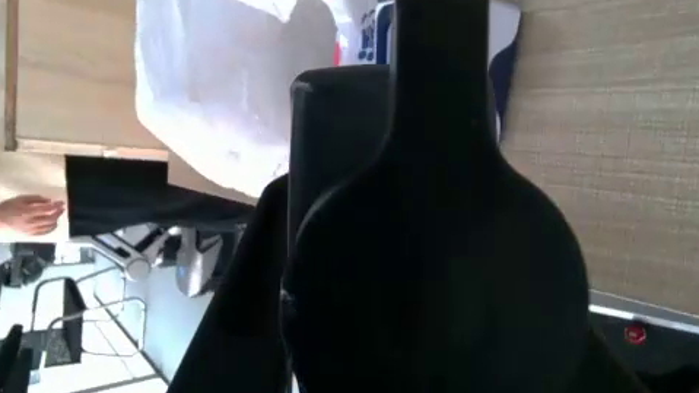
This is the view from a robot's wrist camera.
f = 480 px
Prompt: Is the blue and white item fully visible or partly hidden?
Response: partly hidden

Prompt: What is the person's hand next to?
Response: a black rectangular object

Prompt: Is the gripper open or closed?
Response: It can't be told for sure, because the dark gripper parts overlap in this view.

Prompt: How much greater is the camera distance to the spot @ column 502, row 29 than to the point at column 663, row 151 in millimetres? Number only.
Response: 47

